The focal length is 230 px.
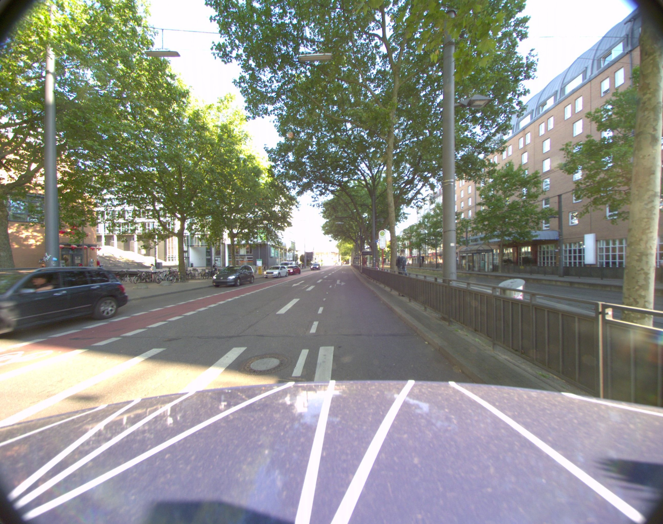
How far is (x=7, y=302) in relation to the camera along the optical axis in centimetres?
510

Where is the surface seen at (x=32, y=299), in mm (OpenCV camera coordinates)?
(-6931, 801, 5379)

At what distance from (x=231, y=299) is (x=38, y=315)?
20.6 ft

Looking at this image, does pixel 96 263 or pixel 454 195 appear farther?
pixel 96 263

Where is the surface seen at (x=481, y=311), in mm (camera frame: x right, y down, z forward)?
(2365, 743, 3705)

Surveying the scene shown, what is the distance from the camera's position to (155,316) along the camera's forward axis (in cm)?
805

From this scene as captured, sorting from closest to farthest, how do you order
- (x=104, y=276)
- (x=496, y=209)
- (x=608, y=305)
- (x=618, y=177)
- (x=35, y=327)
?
(x=35, y=327)
(x=104, y=276)
(x=608, y=305)
(x=618, y=177)
(x=496, y=209)

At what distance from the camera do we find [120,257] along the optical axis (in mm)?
51368

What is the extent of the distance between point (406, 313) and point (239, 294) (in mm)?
9720

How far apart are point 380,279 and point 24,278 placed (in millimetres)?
12574

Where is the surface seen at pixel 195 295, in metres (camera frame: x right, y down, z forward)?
(-7.87, 1.79, 13.35)

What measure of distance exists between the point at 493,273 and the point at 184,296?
87.0 ft

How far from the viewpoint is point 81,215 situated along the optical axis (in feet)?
41.4

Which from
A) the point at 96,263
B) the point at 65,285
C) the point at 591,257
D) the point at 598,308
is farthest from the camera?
the point at 96,263

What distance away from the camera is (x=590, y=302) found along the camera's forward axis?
9.29 metres

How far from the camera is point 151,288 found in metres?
16.2

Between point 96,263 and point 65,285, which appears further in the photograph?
point 96,263

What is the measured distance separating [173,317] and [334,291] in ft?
26.4

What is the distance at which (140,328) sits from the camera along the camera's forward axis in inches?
262

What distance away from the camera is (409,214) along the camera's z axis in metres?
43.8

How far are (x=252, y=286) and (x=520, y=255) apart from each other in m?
42.8

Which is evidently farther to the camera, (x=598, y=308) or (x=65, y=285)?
(x=598, y=308)

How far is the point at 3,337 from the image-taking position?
4.97m
